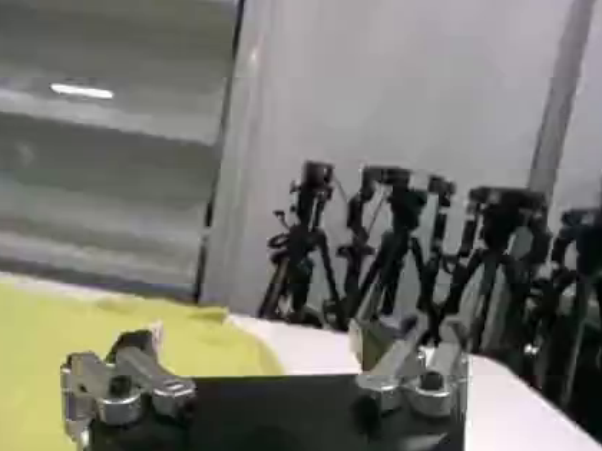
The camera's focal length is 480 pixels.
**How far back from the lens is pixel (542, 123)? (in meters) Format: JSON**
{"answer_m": 1.790}

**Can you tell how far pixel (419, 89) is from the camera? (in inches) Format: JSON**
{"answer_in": 68.4}

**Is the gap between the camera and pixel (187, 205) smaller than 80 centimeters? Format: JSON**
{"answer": false}

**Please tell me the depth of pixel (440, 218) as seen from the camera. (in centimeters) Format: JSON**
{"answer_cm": 145.1}

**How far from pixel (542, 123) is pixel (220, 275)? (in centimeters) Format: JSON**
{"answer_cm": 126.3}

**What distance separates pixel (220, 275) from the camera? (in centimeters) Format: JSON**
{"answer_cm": 156.9}

